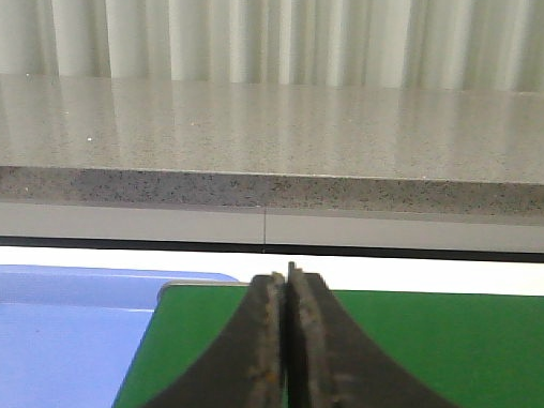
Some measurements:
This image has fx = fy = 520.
<question>Check if the spot at (86, 407) is closer to camera than the spot at (330, 223).</question>
<answer>yes</answer>
<question>how far is the blue tray at pixel (36, 351) from the spot at (330, 223) in real life
(Unit: inches) Round it. Write numbers in words.</question>
<answer>twelve inches</answer>
<question>Camera-wise, the spot at (296, 155) or the blue tray at pixel (36, 351), which is closer?</question>
<answer>the blue tray at pixel (36, 351)</answer>
<question>Is it the spot at (349, 163) or the spot at (80, 9) that's closer to the camera?</question>
<answer>the spot at (349, 163)</answer>
<question>Checking: how far is the spot at (304, 398) from the spot at (76, 335) (inches)? Round it. Write numbers in words.</question>
<answer>sixteen inches</answer>
<question>Now find how far the spot at (86, 407) is from the spot at (296, 155). (Unit: inches) Round it. Write numbers in words.</question>
<answer>fourteen inches</answer>
